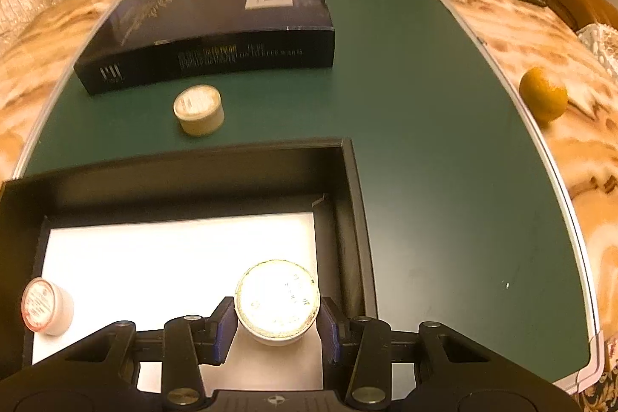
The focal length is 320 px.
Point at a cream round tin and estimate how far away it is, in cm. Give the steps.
Location: (277, 303)
Endpoints: (269, 260), (286, 345)
Apparent size = sqrt((286 - 269)**2 + (345 - 260)**2) = 87 px
Actual size ~ 3.9 cm
Distance from the camera = focal length * actual size / apparent size = 320 * 3.9 / 87 = 14.3 cm
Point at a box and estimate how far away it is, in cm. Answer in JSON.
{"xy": [211, 24], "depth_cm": 26.3}
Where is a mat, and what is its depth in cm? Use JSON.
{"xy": [279, 105], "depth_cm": 27.4}
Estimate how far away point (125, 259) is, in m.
0.219
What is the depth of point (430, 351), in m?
0.073
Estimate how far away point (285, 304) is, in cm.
13.6
